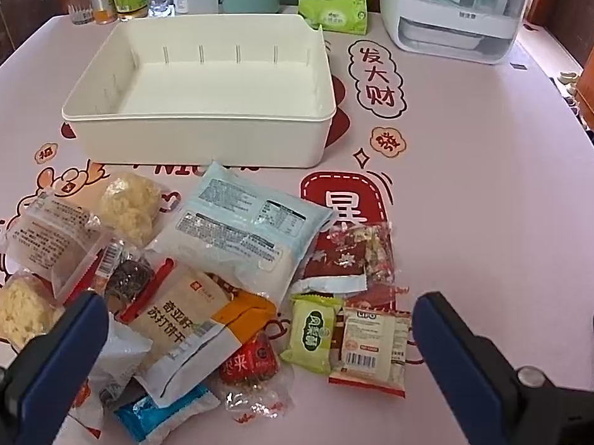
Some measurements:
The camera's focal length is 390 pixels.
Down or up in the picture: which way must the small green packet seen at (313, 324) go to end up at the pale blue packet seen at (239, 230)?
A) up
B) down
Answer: A)
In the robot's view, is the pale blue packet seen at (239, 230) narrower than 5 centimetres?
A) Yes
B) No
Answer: B)
